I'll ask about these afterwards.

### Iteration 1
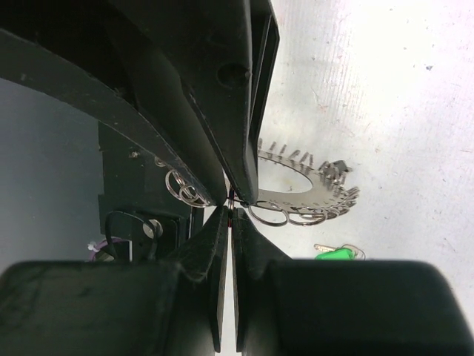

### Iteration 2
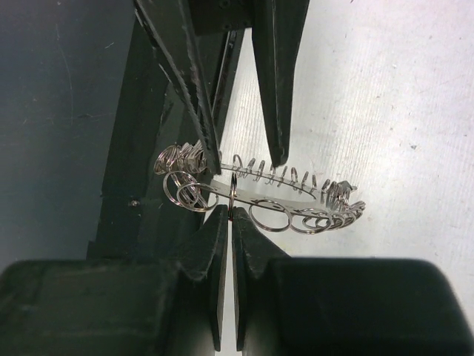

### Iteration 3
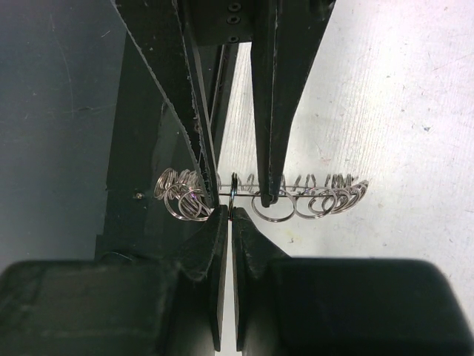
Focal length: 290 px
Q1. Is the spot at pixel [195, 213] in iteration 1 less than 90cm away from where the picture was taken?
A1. yes

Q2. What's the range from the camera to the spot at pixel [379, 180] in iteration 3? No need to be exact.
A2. around 32cm

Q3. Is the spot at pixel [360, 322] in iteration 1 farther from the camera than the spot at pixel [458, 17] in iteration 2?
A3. no

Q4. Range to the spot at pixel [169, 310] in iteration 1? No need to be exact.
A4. around 4cm

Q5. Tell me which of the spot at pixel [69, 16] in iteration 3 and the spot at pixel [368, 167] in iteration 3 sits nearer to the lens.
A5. the spot at pixel [368, 167] in iteration 3

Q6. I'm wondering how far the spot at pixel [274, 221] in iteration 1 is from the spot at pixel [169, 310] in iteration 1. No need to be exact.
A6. around 34cm

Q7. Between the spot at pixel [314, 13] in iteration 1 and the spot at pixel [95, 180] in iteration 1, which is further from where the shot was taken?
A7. the spot at pixel [95, 180] in iteration 1

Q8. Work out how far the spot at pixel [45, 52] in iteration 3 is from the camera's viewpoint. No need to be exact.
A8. around 43cm

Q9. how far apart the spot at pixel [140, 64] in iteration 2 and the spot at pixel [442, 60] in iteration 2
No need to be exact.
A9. around 37cm

